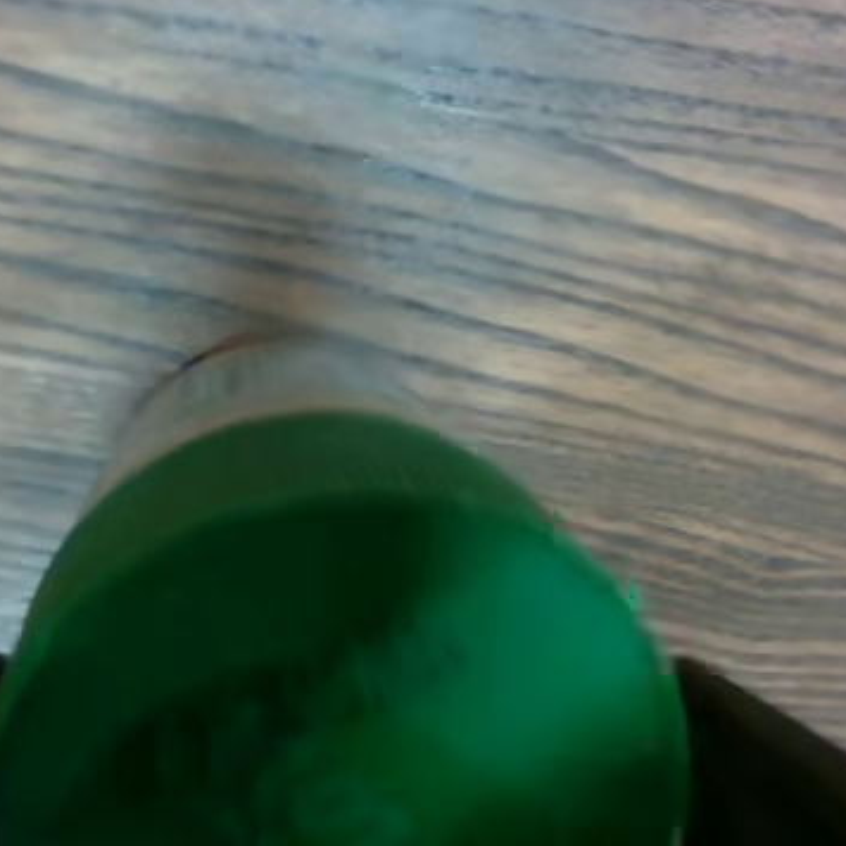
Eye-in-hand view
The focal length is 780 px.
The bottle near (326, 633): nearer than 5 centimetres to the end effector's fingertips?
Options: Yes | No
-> Yes
